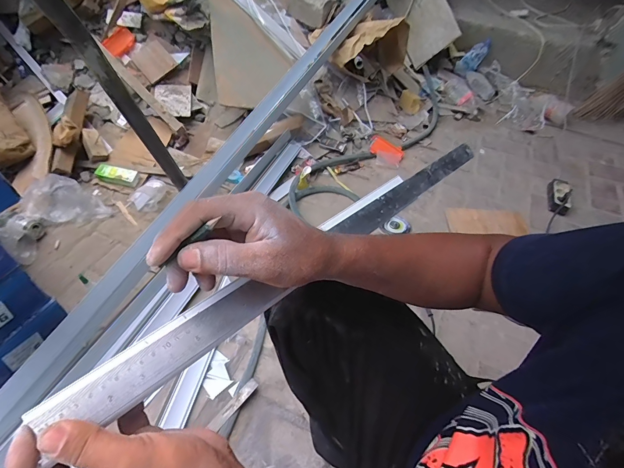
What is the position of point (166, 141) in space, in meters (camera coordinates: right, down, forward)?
(-0.587, -0.373, 1.373)

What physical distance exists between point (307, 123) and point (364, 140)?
24.7cm

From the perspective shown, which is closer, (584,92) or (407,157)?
(407,157)

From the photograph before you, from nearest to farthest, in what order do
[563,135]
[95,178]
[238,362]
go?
1. [238,362]
2. [95,178]
3. [563,135]

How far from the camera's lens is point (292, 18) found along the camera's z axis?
4.956ft

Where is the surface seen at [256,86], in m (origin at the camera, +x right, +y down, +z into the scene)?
(-0.246, -0.652, 1.497)

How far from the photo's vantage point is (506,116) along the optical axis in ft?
5.789

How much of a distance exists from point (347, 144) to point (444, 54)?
3.479 feet

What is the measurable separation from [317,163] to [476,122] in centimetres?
93.4

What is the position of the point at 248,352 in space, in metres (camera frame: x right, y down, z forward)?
(-0.157, 0.292, 0.839)

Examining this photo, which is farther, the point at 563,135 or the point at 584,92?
the point at 584,92

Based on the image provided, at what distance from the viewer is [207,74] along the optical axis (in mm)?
1411

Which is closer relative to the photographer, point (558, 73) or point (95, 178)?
point (95, 178)

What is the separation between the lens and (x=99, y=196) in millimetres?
1174

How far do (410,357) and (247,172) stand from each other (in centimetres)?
99.8

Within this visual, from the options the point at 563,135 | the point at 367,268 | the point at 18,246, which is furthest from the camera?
the point at 563,135

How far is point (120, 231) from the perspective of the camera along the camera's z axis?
1.157 meters

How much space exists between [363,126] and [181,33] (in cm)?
85.0

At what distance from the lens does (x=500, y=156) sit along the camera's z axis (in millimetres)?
1456

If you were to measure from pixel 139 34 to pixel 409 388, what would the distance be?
1.703 metres

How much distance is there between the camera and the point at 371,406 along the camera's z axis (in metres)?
0.405

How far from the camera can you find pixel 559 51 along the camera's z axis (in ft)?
6.479

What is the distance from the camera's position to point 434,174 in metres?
0.506
